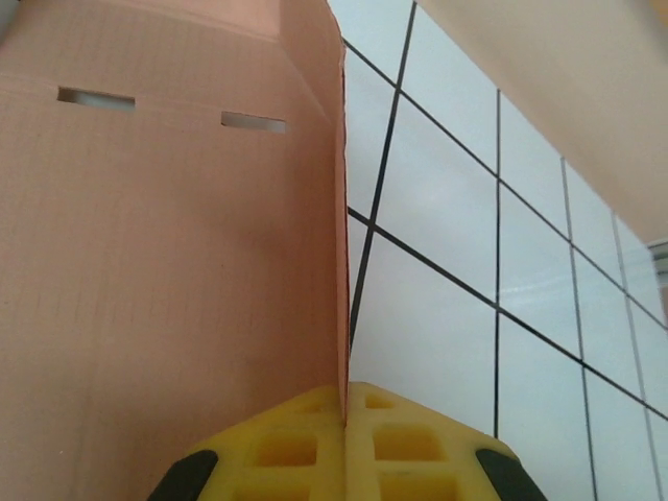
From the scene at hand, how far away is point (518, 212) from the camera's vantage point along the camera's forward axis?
292 mm

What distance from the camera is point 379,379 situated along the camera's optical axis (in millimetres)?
170

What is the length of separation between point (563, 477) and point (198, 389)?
222mm

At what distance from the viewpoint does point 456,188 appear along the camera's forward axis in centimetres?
25.2

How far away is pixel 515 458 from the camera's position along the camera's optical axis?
61mm

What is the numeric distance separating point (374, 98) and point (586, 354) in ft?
0.76

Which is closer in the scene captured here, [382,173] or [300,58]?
[300,58]

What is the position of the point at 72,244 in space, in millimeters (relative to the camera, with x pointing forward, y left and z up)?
(107, 69, 3)

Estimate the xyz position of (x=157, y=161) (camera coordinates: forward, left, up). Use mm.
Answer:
(127, 54, 29)

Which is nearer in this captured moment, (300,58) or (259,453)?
(259,453)

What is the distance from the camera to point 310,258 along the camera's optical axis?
0.14 metres

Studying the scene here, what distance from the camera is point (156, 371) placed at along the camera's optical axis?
109mm

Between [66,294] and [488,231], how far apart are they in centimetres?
22.9

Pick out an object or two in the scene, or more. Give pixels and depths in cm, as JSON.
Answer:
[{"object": "paper box", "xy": [157, 261], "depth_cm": 11.7}]

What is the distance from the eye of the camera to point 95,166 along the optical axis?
116 mm

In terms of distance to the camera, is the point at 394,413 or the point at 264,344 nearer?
the point at 394,413

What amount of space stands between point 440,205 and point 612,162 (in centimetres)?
28.1

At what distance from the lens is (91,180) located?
11.5 centimetres
